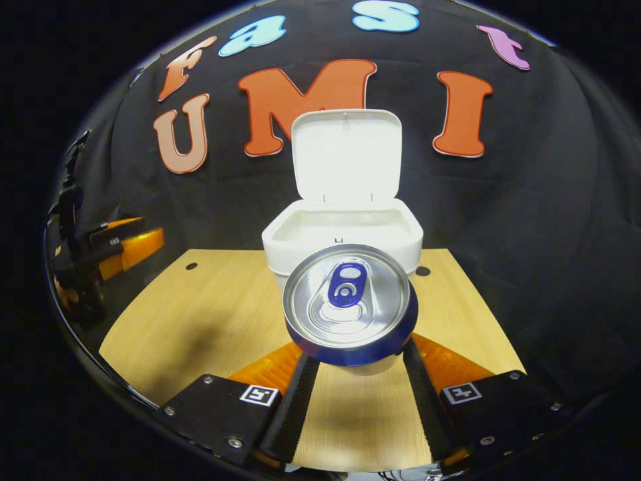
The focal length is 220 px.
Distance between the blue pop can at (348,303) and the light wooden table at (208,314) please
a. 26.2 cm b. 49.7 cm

b

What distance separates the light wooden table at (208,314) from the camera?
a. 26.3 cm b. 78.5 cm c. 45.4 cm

c

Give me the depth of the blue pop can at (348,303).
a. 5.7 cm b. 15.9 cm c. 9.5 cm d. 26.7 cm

c

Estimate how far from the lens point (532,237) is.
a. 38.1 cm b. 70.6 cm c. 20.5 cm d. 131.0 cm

a

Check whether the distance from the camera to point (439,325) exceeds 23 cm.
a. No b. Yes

b

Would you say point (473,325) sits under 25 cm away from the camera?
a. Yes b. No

b

